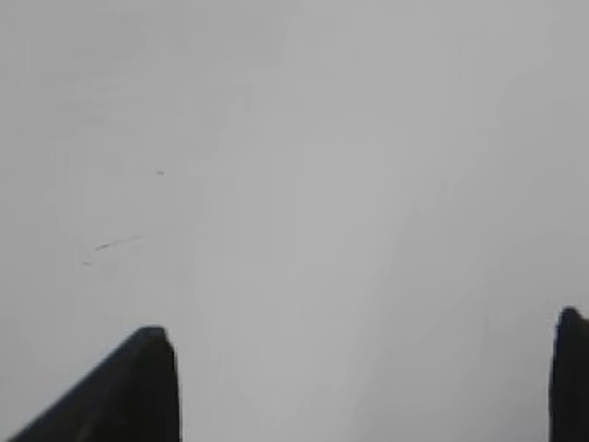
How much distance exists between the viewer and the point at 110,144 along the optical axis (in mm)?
422

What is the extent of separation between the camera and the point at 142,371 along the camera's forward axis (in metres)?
0.107

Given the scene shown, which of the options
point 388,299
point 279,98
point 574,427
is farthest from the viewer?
point 279,98

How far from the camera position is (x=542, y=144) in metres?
0.407

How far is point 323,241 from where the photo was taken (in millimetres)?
384

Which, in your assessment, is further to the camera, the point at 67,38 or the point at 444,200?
the point at 67,38

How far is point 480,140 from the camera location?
0.411 meters

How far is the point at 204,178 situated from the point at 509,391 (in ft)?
0.569

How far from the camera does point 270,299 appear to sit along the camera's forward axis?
0.369 metres

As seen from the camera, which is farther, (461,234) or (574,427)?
(461,234)

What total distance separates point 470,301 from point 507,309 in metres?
0.017

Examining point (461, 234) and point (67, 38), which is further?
point (67, 38)

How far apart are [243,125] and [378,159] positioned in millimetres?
71

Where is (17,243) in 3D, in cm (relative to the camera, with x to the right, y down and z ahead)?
(-12.4, 1.0, 39.3)

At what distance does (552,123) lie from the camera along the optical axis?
1.357 feet

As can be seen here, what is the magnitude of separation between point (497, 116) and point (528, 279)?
0.311 feet

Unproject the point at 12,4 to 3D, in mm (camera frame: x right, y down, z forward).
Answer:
(-155, -120, 481)

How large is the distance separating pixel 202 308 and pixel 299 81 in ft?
0.452

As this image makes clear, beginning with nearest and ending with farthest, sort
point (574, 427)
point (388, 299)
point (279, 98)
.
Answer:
1. point (574, 427)
2. point (388, 299)
3. point (279, 98)

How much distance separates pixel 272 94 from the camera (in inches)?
17.10

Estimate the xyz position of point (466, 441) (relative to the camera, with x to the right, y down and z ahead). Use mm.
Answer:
(68, 87, 329)

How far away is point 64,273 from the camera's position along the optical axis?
0.382 meters

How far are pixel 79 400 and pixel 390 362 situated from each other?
0.860 feet
